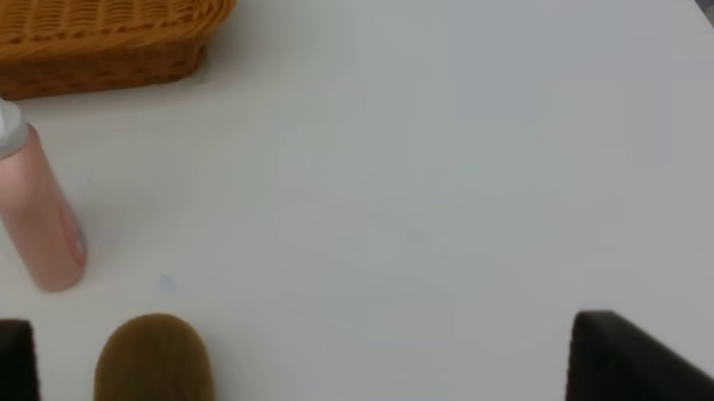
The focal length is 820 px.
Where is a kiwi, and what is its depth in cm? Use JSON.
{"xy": [154, 389], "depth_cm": 36.6}
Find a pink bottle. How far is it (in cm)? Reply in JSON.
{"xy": [27, 205], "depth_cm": 38.8}
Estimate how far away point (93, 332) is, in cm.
42.6
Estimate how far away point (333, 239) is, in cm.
45.1
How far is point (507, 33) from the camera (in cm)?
54.7
